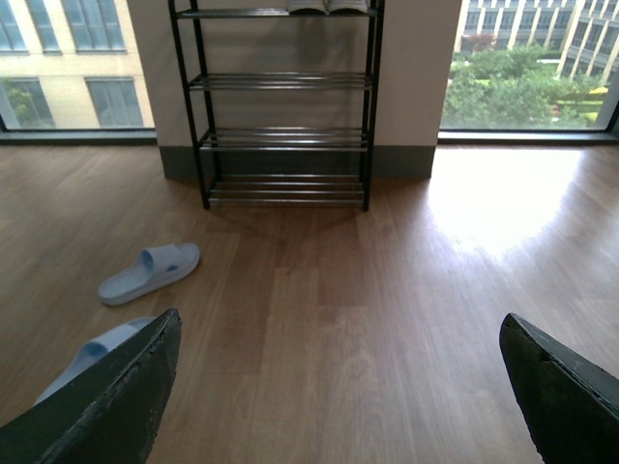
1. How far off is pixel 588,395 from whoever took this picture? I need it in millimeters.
70 mm
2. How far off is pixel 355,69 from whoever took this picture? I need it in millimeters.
1117 mm
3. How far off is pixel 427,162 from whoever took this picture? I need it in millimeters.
1305 mm
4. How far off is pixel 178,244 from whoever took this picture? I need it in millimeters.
1020 mm
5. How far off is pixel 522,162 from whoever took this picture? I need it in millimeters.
1508 mm
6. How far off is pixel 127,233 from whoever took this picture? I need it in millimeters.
1059 mm
